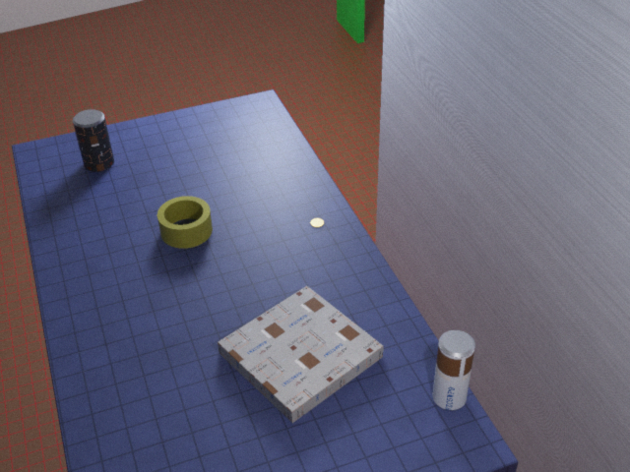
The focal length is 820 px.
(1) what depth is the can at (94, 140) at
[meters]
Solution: The can at (94, 140) appears at a camera distance of 1.71 m.
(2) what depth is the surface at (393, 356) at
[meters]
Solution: The surface at (393, 356) appears at a camera distance of 1.36 m.
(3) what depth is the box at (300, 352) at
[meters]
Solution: The box at (300, 352) appears at a camera distance of 1.33 m.
